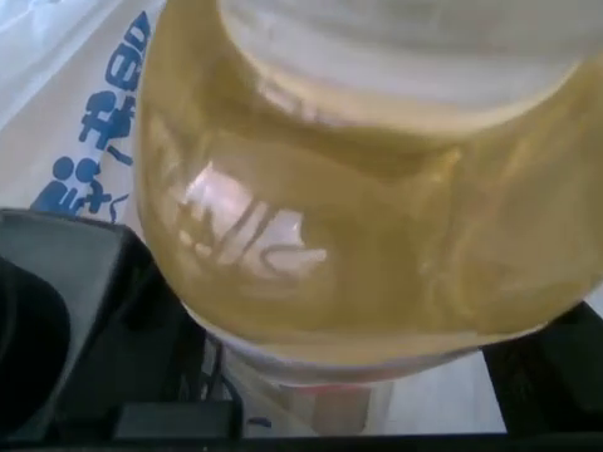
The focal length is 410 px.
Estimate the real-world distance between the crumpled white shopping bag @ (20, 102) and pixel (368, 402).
About 15.9 centimetres.
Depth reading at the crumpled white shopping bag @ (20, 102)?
About 13.1 centimetres.
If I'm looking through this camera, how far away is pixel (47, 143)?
About 14.1 centimetres.
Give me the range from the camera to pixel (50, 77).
About 13.6 centimetres.
